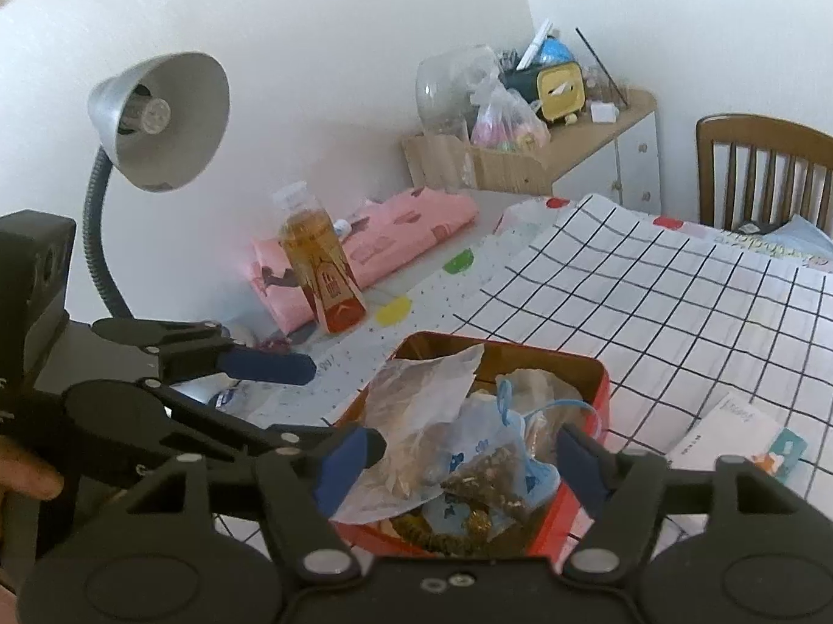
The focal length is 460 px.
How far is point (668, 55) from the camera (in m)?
0.940
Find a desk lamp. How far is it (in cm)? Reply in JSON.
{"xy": [157, 124], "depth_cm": 33.4}
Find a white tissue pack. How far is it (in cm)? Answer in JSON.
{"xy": [735, 438], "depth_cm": 28.6}
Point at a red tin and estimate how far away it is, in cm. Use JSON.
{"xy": [597, 397], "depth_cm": 30.4}
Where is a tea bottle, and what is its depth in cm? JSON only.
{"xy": [320, 270], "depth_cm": 50.7}
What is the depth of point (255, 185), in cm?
71.9
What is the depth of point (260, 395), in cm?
49.3
